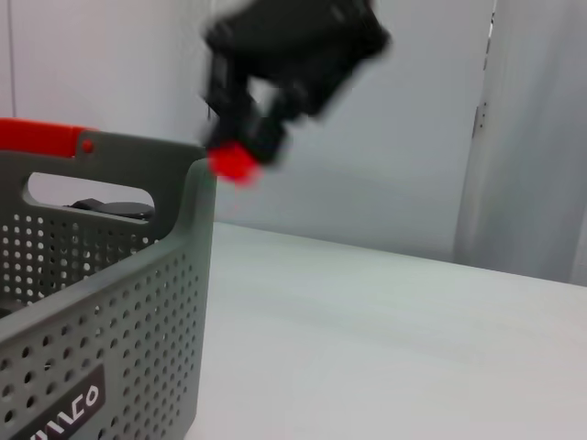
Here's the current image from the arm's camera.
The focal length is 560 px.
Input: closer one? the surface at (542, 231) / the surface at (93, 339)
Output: the surface at (93, 339)
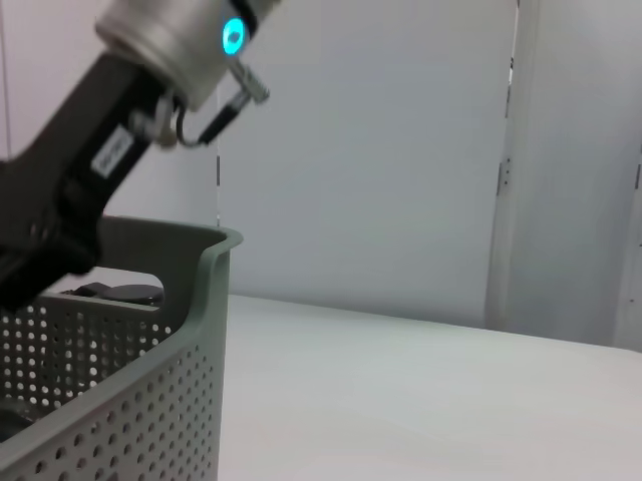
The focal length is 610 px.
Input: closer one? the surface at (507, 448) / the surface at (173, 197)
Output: the surface at (507, 448)
